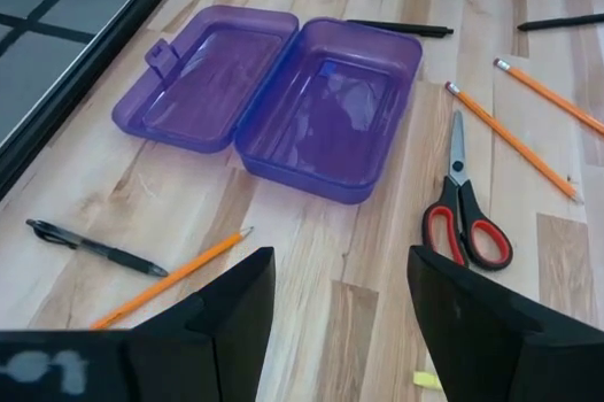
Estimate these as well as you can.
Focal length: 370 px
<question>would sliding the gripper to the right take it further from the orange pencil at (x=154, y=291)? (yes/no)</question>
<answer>yes</answer>
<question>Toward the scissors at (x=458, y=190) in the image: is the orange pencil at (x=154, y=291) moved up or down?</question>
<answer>up</answer>
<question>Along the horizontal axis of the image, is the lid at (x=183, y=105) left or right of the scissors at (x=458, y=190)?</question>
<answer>left</answer>
